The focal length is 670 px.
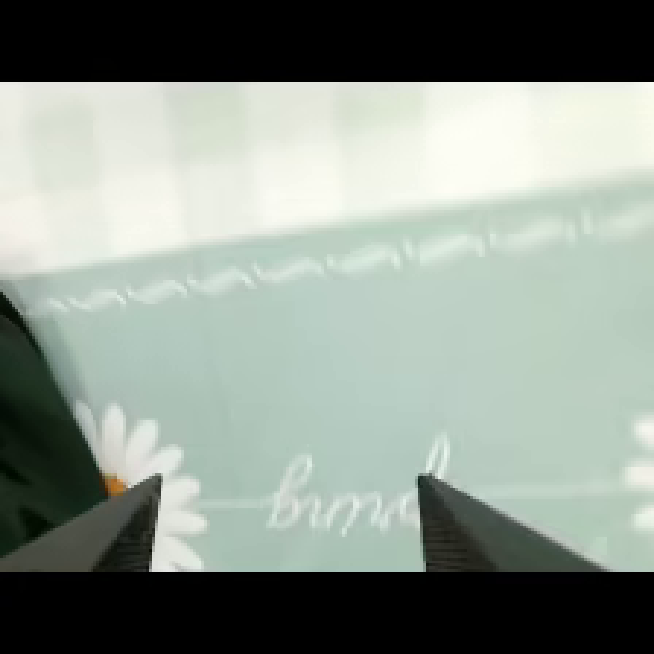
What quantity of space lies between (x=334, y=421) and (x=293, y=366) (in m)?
0.03

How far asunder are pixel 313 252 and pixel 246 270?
35mm

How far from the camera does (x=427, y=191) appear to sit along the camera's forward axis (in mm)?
295

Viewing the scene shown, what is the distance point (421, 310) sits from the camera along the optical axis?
0.30 m

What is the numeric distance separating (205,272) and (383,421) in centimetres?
11.5

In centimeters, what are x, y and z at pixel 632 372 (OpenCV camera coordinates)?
(14.6, 0.4, 28.2)

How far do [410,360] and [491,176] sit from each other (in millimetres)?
88

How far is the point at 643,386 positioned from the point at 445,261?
0.10 metres

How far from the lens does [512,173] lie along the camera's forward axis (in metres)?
0.28

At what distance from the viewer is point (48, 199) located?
35.7 centimetres

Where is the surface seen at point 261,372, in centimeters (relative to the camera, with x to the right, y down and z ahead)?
(-1.1, 0.4, 33.7)

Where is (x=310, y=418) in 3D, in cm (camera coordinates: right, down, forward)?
(1.3, 2.8, 33.3)

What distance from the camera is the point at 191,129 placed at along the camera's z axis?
0.33m

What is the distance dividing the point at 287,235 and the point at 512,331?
112 mm

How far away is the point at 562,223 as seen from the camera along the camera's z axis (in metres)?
0.28

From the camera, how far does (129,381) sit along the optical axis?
1.192 feet

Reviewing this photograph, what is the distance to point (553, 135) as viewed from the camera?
27.6 cm

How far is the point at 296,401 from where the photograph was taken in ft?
1.10
